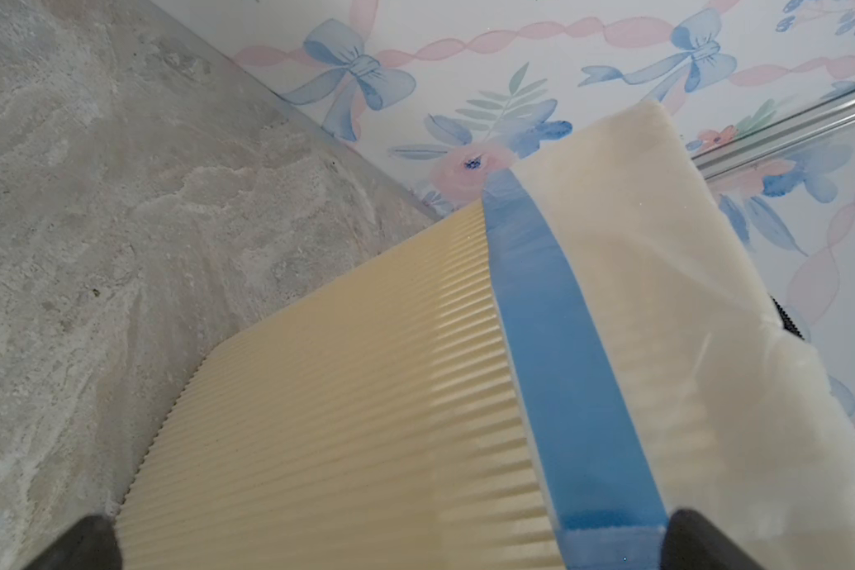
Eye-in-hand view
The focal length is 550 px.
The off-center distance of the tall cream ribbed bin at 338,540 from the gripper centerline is 2 centimeters left.
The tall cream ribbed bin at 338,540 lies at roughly 20 centimeters from the camera.
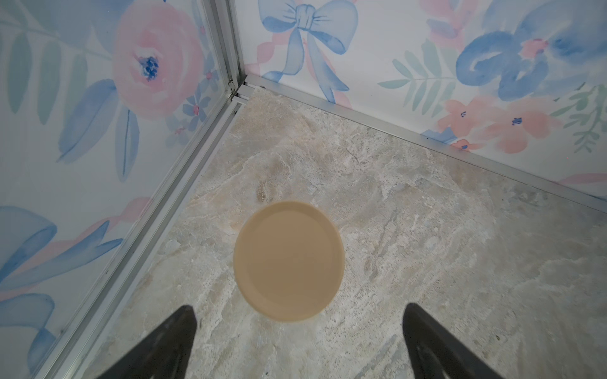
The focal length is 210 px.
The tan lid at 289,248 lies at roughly 16 centimeters from the camera.
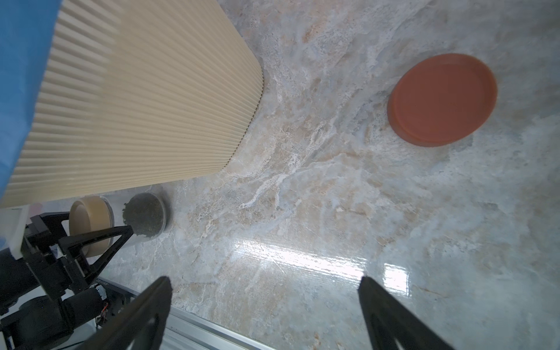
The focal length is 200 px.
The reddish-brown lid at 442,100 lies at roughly 19 centimeters from the camera.
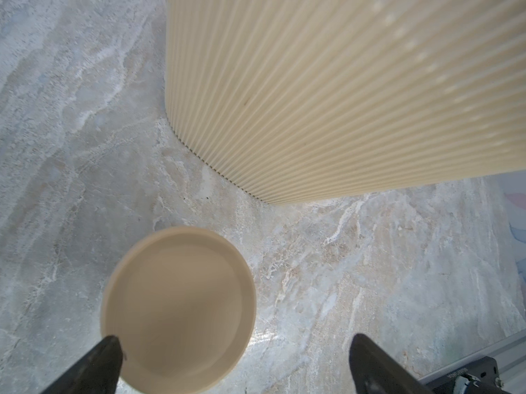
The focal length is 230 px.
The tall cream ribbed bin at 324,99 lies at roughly 11 centimeters from the camera.
